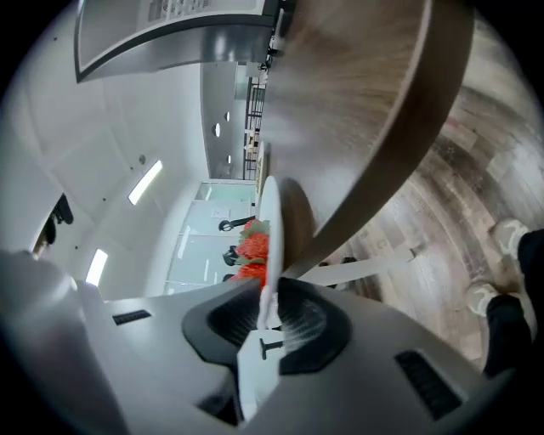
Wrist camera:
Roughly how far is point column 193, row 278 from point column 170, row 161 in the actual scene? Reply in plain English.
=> 11.1 ft or so.
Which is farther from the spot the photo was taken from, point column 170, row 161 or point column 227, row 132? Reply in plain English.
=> It's point column 227, row 132.
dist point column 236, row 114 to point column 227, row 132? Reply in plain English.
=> I get 2.4 ft.
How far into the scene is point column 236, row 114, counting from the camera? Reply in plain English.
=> The camera is 11.1 ft from point column 236, row 114.
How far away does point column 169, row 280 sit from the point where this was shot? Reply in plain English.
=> It's about 6.6 ft away.
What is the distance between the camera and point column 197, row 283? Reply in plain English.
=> I'd estimate 6.9 ft.
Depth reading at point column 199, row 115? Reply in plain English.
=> Looks like 7.9 ft.
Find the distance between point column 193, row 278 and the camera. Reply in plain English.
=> Roughly 7.1 ft.
